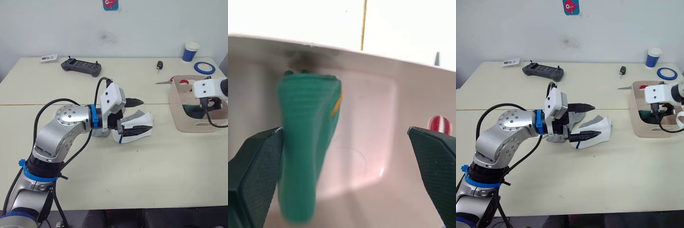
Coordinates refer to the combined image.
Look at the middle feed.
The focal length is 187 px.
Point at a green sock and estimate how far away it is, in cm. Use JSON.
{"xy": [306, 142], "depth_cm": 10.4}
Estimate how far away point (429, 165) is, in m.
0.083
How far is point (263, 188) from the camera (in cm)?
7.3
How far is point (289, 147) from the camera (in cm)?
10.3
